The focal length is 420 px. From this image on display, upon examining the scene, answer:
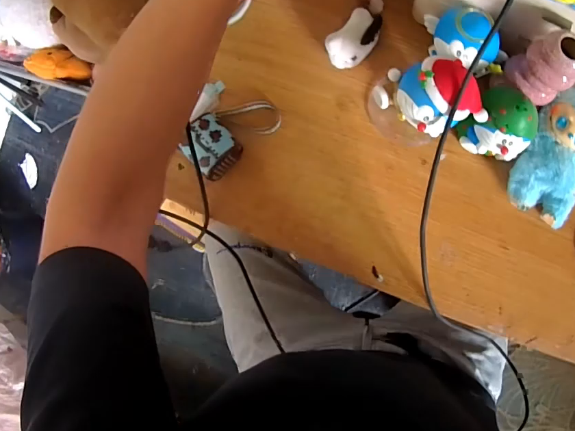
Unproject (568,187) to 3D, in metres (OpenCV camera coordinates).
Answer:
(0.292, -0.027, 0.369)

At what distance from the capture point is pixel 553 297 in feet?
1.324

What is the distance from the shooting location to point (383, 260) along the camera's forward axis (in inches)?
17.25

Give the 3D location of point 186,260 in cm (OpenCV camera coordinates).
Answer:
(-29.3, 13.0, 119.2)

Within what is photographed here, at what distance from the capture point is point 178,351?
1242mm

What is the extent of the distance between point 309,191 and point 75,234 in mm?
271

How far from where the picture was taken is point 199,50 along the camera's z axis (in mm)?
274

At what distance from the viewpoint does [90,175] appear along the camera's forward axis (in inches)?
9.19

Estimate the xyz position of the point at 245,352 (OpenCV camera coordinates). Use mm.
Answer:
(-67, 215, 637)

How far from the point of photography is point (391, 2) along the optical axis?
1.408 feet

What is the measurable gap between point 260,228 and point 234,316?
234 millimetres

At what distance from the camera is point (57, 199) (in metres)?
0.235

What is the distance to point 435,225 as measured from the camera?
0.430 meters

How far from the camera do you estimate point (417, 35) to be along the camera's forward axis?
0.431 meters
